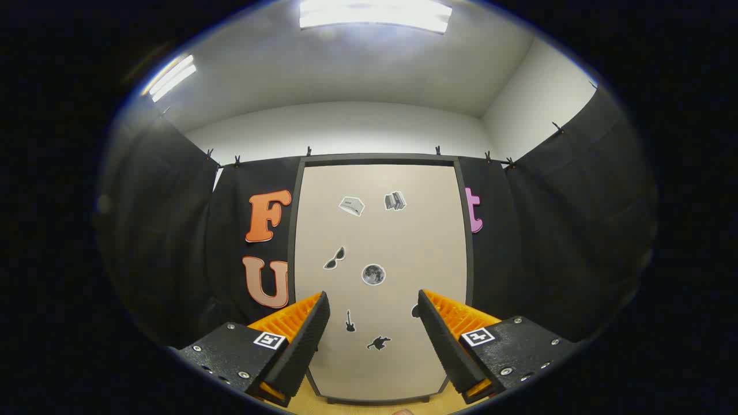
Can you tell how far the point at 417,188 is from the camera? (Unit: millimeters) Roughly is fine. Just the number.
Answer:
399
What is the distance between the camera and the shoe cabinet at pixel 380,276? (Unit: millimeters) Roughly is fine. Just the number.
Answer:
351
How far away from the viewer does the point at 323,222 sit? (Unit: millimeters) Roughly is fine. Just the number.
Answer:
378
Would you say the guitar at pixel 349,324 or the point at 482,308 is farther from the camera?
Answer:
point at 482,308
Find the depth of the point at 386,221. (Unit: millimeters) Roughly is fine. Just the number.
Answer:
380
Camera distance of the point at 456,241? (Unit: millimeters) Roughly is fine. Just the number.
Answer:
373
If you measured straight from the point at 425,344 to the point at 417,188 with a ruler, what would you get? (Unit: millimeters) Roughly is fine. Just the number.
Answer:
406
